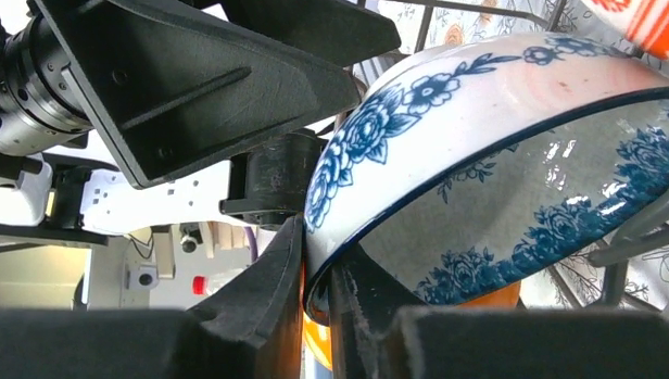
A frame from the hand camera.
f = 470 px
The surface at (x=274, y=72) is at a depth of 147 mm.
From the viewpoint, the surface at (x=207, y=224) is farther than the surface at (x=471, y=228) by approximately 730 mm.
Relative to the camera, the surface at (x=394, y=259) sits at a depth of 168 mm.
